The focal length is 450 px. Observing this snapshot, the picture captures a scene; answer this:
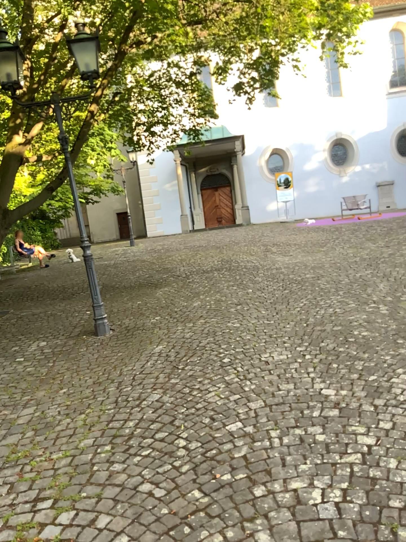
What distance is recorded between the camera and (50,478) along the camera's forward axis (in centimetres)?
243

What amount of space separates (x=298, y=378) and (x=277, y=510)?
1.37 meters

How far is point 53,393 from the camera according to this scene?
148 inches

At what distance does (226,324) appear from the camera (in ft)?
16.4

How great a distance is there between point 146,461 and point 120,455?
0.19 m

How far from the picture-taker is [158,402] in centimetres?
320

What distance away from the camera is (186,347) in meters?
4.43

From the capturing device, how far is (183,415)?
293 cm

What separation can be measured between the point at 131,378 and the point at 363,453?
7.03 feet

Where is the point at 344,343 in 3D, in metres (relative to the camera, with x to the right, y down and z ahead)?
(1.20, 0.66, 3.77)

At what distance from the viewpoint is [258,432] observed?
100 inches

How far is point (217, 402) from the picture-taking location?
3.04m

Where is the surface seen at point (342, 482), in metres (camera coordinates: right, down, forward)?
(0.62, 0.97, 1.99)

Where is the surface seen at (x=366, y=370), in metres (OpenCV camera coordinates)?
(1.15, 0.74, 3.13)

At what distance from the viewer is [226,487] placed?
6.89 feet

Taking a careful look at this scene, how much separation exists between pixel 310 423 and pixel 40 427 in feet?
6.05
